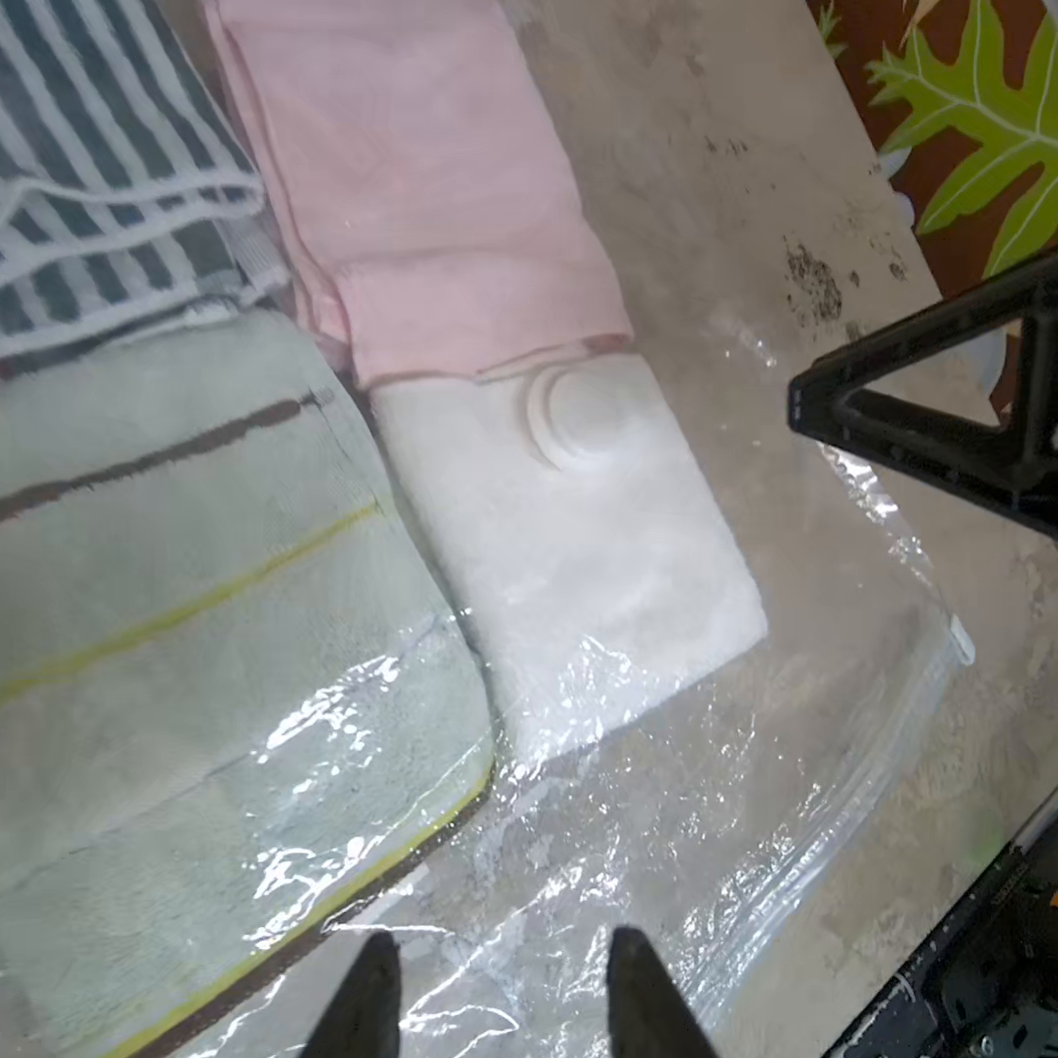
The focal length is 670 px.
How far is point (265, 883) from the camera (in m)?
0.22
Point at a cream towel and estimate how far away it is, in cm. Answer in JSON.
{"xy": [131, 609], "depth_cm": 21.6}
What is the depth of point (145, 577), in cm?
22.0
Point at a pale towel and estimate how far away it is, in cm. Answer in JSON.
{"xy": [590, 559], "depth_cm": 30.3}
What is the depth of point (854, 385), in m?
0.19
